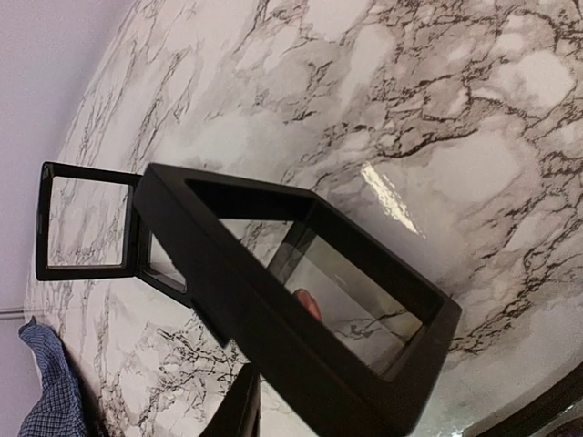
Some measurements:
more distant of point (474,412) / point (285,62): point (285,62)
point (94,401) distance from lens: 30 cm
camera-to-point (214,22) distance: 18 cm
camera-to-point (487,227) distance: 9 cm
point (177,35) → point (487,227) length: 24 cm
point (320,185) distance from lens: 13 cm
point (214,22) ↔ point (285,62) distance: 8 cm
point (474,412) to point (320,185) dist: 11 cm
